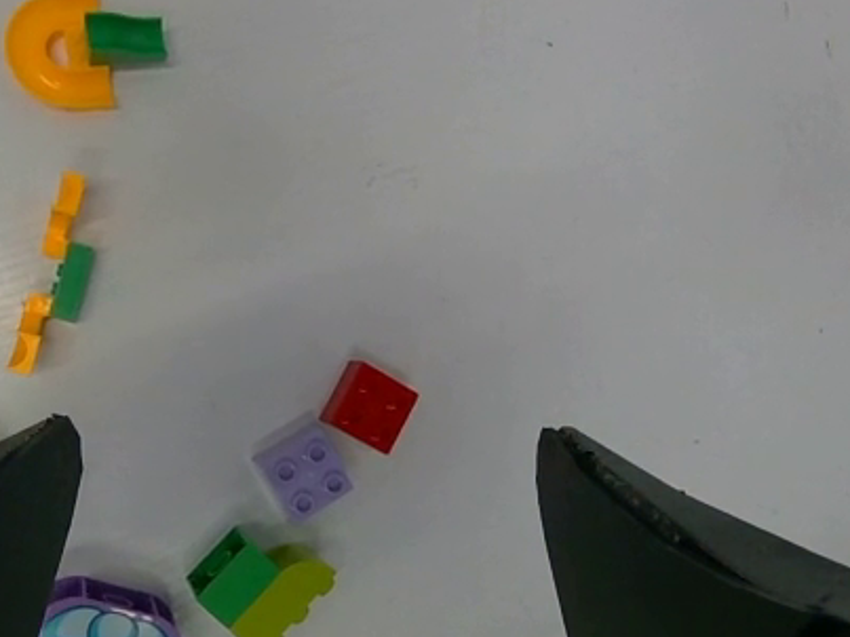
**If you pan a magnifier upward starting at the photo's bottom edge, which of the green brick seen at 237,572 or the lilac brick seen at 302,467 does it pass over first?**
the green brick

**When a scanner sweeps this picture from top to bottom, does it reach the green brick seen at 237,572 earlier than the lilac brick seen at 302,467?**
no

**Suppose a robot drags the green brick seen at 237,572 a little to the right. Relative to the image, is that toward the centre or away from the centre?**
toward the centre

